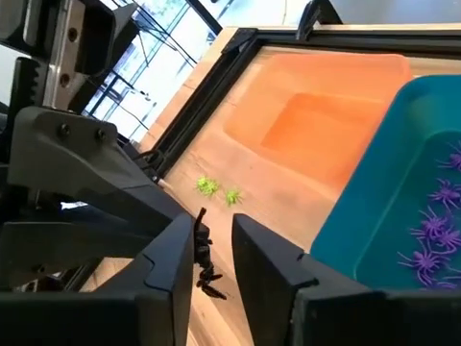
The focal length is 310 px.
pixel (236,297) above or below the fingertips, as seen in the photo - below
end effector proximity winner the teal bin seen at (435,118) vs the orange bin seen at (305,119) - the teal bin
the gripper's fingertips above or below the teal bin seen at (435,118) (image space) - below
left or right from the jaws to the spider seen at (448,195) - right
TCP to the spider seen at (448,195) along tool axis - 5.4 inches
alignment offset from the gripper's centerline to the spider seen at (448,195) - 8.1 inches right and 2.0 inches down
